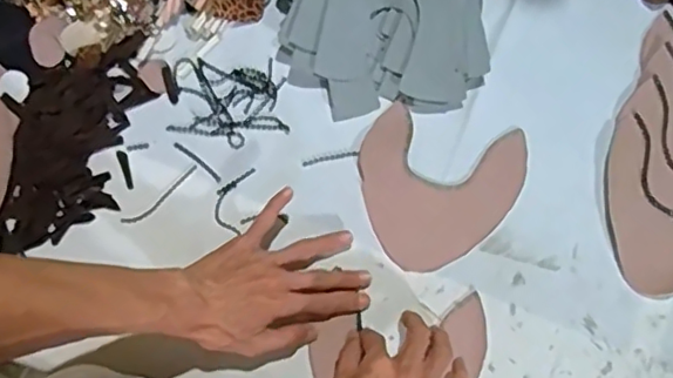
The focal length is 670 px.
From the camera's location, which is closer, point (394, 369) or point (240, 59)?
point (394, 369)

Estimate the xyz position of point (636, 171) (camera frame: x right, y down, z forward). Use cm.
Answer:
(30.2, -1.7, 67.6)

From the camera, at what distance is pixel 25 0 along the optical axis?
686 millimetres

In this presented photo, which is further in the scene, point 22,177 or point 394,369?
point 22,177

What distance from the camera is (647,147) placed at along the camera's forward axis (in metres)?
0.68

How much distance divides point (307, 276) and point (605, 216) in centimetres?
30.3

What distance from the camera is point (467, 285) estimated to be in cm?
65.3

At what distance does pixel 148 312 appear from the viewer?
1.664 feet

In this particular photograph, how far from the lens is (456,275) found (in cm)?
65.7

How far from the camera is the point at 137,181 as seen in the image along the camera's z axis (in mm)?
675

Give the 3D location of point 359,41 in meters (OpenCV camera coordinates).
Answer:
(0.023, -0.151, 0.688)

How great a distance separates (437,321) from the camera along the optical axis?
643 mm

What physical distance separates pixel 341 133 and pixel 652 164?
0.31 metres

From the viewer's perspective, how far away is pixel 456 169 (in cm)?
67.9

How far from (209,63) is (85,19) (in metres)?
0.13

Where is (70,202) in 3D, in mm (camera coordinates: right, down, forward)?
(-262, 13, 661)

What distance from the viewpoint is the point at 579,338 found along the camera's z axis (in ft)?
2.13

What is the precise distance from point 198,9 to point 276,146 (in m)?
0.16

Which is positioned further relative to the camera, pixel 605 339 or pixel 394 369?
pixel 605 339

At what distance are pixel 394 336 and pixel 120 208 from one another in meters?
0.30
